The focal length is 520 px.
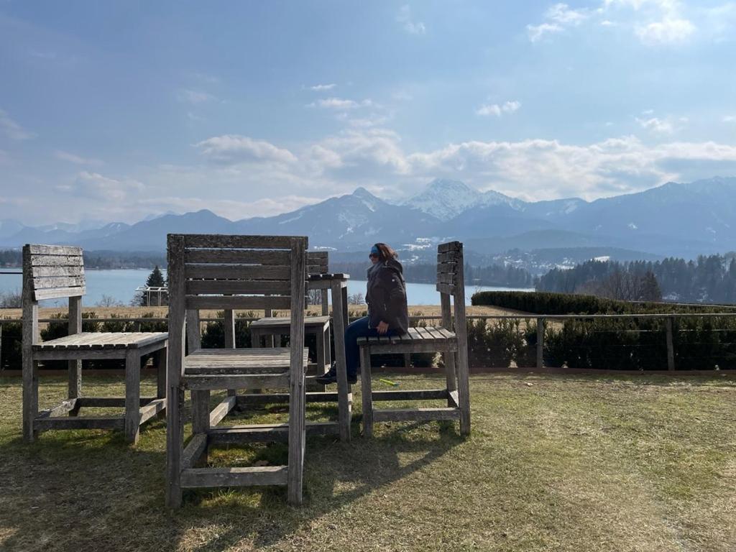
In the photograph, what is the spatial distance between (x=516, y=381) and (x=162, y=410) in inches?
195

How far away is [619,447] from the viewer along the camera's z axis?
15.2 feet

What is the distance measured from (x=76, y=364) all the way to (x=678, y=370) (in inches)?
356

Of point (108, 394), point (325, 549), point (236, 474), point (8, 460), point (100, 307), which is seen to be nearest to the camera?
point (325, 549)

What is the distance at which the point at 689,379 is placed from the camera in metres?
8.21

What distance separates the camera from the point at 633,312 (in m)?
13.4

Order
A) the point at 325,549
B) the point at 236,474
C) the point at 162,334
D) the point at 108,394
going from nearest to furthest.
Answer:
the point at 325,549 → the point at 236,474 → the point at 162,334 → the point at 108,394

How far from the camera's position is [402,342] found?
4.89m

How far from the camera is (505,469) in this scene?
13.3ft

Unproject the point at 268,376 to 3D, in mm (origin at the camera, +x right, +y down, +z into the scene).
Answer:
(-659, 664, 3432)

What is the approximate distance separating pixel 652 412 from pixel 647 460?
70.8 inches

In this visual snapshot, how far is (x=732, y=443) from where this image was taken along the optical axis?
4785 mm

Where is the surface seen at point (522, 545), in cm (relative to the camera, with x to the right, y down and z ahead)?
(88, 153, 295)

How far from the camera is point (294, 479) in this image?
3.43m

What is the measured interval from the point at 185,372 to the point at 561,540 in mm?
2523

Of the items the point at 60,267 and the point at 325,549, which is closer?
the point at 325,549

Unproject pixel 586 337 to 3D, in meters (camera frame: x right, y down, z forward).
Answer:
(3.85, 1.09, 9.15)

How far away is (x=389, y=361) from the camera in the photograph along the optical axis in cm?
930

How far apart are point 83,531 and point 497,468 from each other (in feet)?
9.50

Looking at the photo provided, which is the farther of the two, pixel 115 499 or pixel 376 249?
pixel 376 249

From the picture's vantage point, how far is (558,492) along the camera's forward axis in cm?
364

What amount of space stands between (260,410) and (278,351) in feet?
7.14

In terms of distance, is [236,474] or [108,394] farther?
[108,394]
